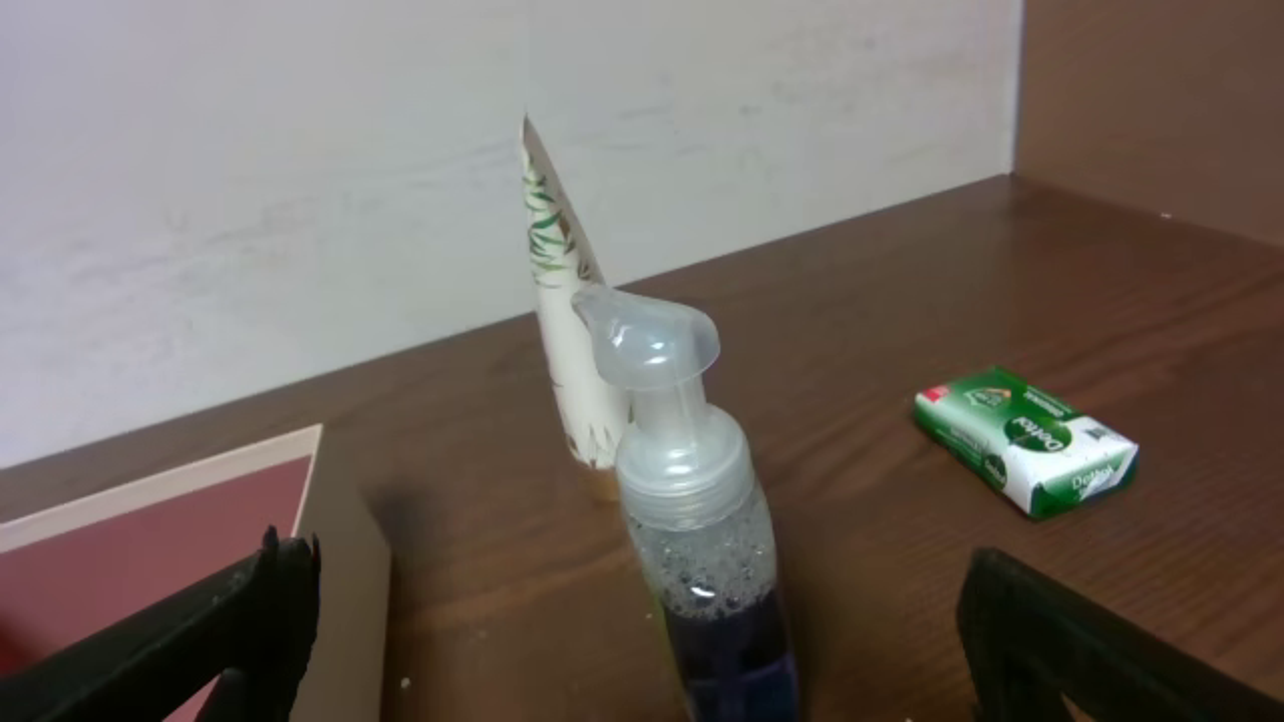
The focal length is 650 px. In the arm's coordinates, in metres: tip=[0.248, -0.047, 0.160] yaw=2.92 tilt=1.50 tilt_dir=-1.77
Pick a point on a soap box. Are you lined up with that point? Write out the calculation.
Soap box: at (1040, 450)
Where the gripper would land if lowered vertically: below the picture
Error right in the picture: about 0.153 m
Error up in the picture: about 0.178 m
Picture right, in the arm's axes = (cos(yaw), sin(yaw)) = (cos(2.92), sin(2.92)) = (-0.976, 0.220)
Picture up, in the arm's axes = (-sin(yaw), cos(yaw)) = (-0.220, -0.976)
Move = error right * picture right + error up * picture up = 0.153 * (-0.976, 0.220) + 0.178 * (-0.220, -0.976) = (-0.188, -0.140) m
Target = tip + move = (0.248, -0.047) + (-0.188, -0.140) = (0.060, -0.187) m
Distance to move = sqrt((-0.188)^2 + (-0.140)^2) = 0.234 m
Lined up (within 0.02 m)? 0.234 >= 0.02, so no
